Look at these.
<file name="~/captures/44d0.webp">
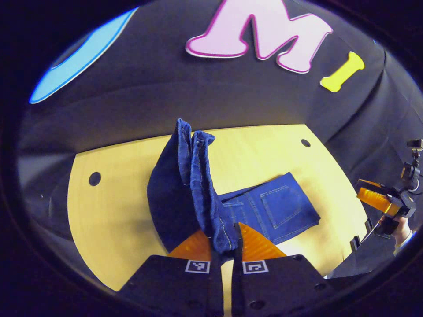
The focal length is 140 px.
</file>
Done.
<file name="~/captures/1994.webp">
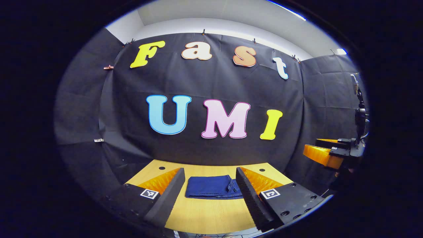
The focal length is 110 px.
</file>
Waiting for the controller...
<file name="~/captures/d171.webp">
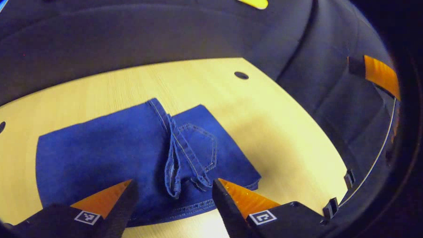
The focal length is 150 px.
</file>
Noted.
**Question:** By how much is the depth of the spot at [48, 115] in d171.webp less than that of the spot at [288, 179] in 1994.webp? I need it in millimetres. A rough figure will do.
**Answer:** 314 millimeters

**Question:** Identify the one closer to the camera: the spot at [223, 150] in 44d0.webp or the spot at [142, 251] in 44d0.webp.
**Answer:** the spot at [142, 251] in 44d0.webp

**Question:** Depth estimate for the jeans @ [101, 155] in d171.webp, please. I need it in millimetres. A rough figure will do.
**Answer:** approx. 182 millimeters

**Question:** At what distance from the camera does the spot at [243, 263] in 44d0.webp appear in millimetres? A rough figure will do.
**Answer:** approx. 63 millimeters

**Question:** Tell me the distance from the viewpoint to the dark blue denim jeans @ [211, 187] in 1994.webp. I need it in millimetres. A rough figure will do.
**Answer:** approx. 492 millimeters

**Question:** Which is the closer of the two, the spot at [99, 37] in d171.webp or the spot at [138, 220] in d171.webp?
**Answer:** the spot at [138, 220] in d171.webp

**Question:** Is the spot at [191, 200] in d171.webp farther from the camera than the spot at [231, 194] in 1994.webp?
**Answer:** no

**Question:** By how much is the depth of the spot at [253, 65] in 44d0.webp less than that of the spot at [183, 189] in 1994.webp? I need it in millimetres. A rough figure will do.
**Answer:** 253 millimeters

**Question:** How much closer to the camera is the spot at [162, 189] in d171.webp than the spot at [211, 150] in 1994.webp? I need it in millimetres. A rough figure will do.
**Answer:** 612 millimeters

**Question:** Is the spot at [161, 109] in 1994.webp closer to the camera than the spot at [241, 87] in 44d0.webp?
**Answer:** no

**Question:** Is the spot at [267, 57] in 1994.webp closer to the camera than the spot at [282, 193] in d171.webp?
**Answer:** no

